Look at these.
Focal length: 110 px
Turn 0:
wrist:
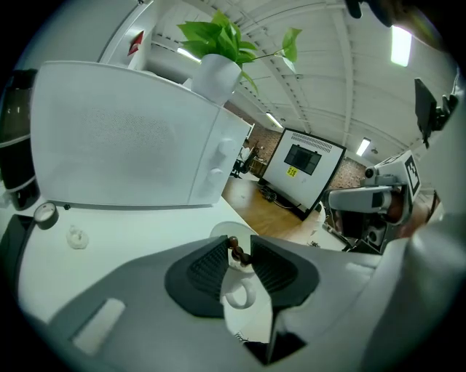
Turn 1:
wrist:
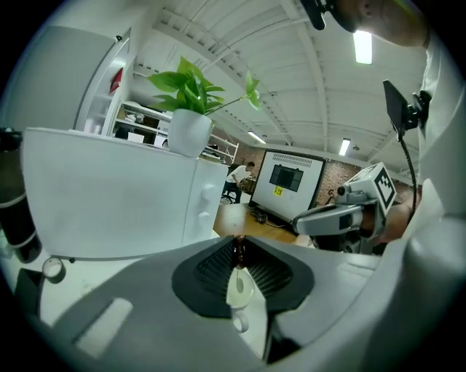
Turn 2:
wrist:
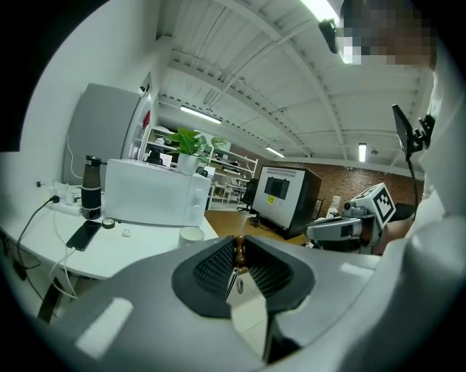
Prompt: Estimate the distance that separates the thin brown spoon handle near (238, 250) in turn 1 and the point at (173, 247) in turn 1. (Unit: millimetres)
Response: 232 millimetres

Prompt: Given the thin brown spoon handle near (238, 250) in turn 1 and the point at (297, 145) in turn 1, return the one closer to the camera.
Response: the thin brown spoon handle near (238, 250) in turn 1

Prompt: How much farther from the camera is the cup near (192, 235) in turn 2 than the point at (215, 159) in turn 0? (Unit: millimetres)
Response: 72 millimetres

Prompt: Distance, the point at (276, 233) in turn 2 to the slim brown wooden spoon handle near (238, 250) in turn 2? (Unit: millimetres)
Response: 747 millimetres

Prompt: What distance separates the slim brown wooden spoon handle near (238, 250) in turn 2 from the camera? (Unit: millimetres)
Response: 106 millimetres

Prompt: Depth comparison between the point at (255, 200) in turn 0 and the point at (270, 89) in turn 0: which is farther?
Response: the point at (270, 89) in turn 0

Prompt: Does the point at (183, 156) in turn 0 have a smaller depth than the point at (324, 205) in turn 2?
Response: yes

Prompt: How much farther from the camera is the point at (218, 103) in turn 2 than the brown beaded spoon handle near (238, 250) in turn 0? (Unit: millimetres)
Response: 2446 millimetres

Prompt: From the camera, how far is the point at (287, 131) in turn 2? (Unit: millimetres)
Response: 3039 millimetres

